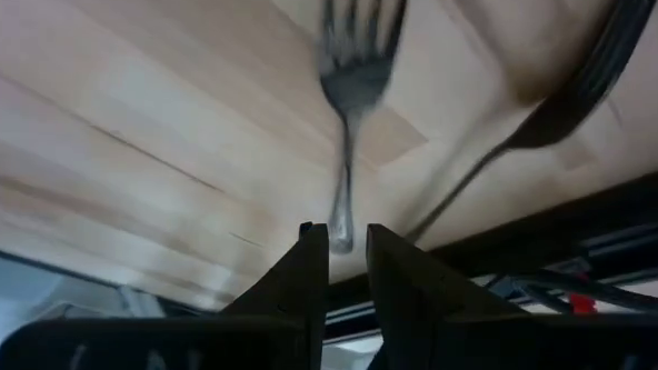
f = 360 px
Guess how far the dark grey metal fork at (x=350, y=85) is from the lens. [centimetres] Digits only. 12.2
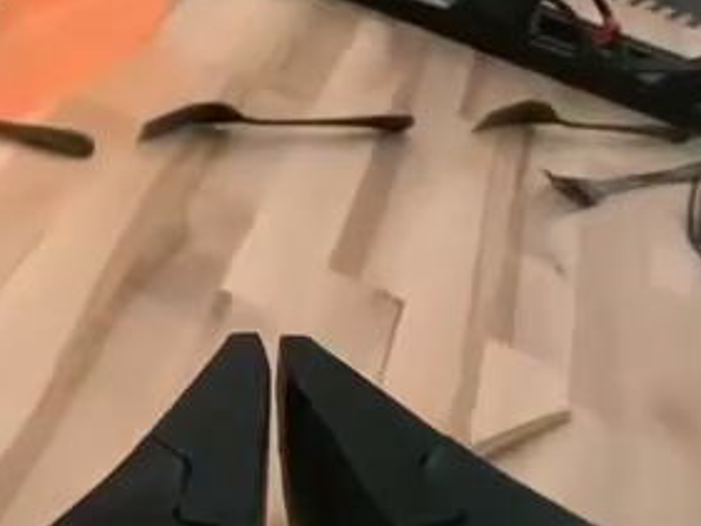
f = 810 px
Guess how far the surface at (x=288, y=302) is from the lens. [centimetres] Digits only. 39.8
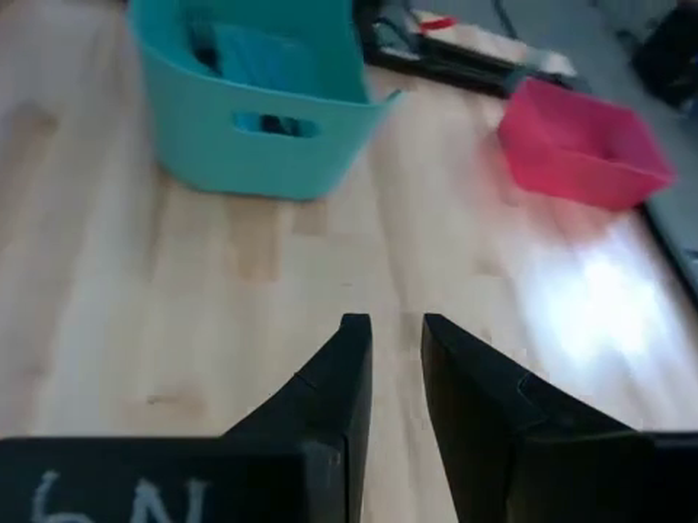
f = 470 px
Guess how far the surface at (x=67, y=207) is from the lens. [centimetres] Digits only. 33.3
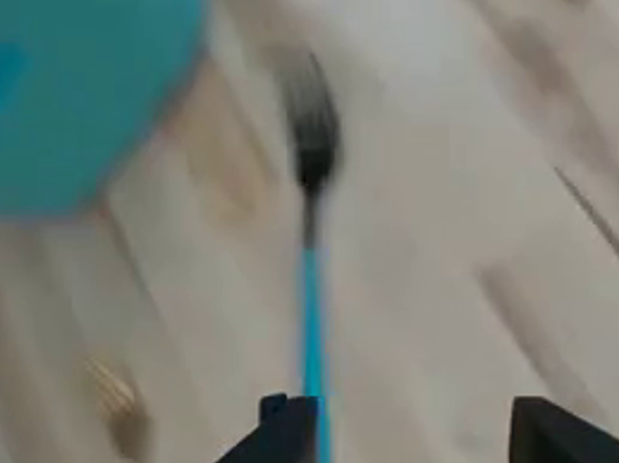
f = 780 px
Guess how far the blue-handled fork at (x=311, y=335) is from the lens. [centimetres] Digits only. 30.3
